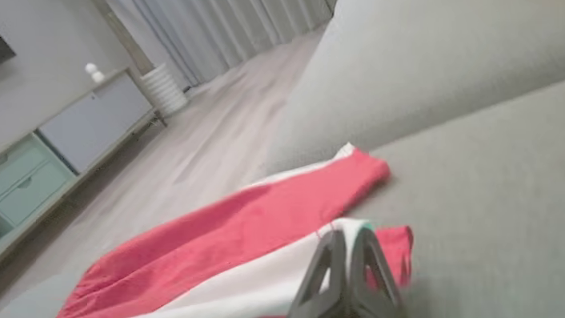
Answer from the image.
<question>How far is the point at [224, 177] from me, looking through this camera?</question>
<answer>67.8 in or so.</answer>
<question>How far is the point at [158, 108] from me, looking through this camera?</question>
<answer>130.9 in or so.</answer>
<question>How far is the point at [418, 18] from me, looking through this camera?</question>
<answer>30.5 in or so.</answer>
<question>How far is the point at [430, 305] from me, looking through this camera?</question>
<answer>7.9 in or so.</answer>
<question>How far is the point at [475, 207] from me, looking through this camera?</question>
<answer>9.7 in or so.</answer>
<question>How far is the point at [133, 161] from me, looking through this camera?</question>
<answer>113.5 in or so.</answer>
